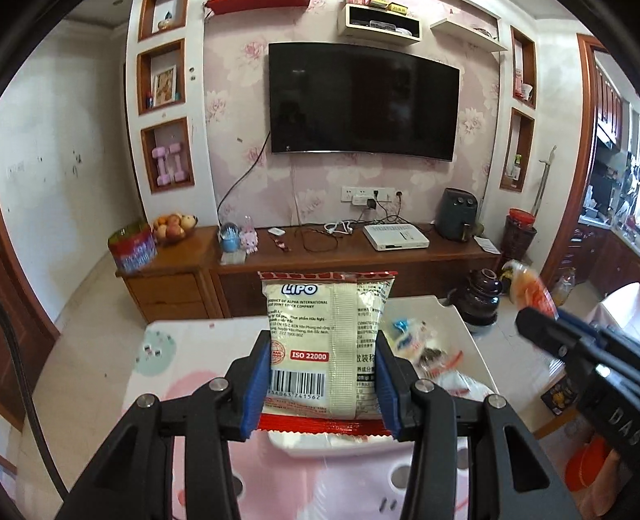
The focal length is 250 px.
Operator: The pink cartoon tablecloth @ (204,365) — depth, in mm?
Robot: About 400 mm.
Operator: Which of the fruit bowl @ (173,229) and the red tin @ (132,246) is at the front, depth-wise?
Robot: Pretty sure it's the red tin.
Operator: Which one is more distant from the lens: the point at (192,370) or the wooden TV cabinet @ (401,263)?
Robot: The farther one is the wooden TV cabinet @ (401,263).
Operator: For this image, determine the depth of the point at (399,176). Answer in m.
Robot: 1.444 m from the camera.
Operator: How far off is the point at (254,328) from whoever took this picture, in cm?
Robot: 48.3 cm or so.
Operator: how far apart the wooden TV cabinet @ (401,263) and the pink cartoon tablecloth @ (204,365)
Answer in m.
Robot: Around 1.111 m.
